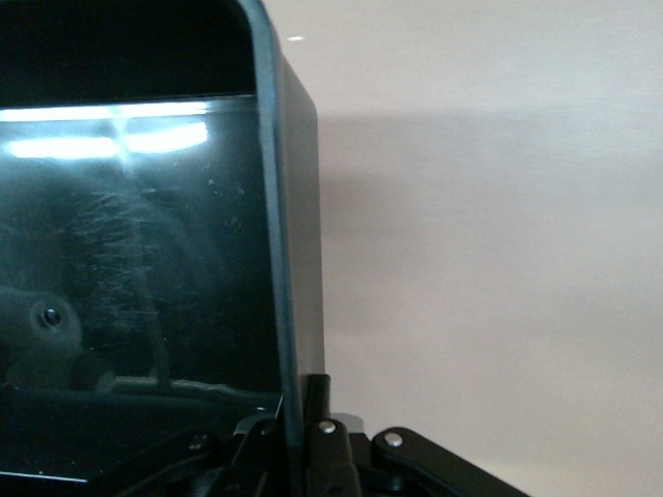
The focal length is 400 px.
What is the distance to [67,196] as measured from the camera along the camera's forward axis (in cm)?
20.4

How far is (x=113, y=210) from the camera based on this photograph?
203 mm

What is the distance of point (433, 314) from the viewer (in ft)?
0.953

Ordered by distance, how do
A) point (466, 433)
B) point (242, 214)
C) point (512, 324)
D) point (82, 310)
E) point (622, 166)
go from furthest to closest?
1. point (466, 433)
2. point (512, 324)
3. point (622, 166)
4. point (82, 310)
5. point (242, 214)

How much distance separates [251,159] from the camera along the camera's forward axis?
0.190m

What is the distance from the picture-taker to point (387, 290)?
29.1 cm

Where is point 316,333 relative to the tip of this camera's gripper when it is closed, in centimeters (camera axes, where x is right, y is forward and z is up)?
(0.4, -0.8, 2.7)

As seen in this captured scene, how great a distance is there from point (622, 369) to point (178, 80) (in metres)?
0.330

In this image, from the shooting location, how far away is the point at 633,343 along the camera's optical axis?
274mm

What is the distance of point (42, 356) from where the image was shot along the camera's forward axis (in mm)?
227

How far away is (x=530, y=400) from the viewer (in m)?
0.294

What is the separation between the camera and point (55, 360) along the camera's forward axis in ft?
0.743

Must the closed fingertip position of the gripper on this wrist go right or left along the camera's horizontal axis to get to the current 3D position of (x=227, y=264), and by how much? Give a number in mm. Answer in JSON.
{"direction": "left", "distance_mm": 43}

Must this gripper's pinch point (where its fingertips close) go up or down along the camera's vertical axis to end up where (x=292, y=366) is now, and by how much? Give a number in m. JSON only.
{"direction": "up", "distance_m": 0.029}

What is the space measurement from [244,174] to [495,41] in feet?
0.581

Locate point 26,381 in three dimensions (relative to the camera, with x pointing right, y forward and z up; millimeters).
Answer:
(-180, 232, -77)

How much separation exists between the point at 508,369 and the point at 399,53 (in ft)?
0.762

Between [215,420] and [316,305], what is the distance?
116mm

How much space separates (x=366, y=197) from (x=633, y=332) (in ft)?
0.675

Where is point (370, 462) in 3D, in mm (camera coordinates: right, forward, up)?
(10, 109, -58)

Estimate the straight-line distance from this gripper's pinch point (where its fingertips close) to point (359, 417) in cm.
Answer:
17.5

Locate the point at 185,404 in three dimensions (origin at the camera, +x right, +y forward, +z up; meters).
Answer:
(-0.083, 0.223, -0.086)

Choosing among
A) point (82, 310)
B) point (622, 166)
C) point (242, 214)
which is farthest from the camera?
point (622, 166)

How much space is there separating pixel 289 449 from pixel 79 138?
18.0cm

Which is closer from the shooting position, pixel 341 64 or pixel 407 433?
pixel 407 433

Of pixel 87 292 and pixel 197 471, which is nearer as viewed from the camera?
pixel 197 471
